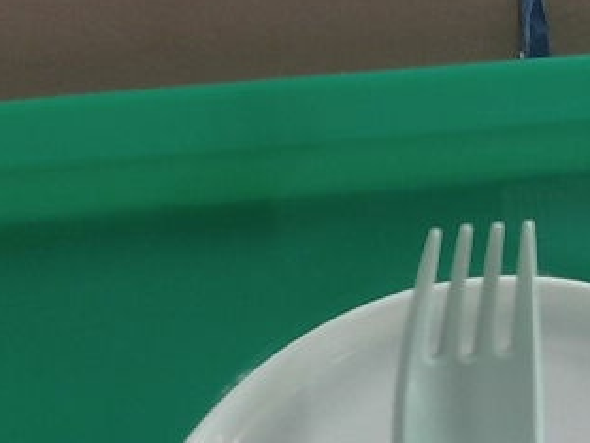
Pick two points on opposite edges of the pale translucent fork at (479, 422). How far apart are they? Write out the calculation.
Physical span ~ 2.5 cm
Opposite edges: (394, 422), (541, 422)
Span in the image = 541 - 394 = 147 px
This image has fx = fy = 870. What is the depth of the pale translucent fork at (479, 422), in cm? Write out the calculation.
Distance = focal length * physical span / span in the image = 870 * 2.5 / 147 = 14.8 cm
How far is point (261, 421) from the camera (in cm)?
19.8
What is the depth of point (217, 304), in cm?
21.2
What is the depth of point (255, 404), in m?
0.195
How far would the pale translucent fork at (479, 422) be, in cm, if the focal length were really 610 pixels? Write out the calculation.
Distance = focal length * physical span / span in the image = 610 * 2.5 / 147 = 10.4 cm
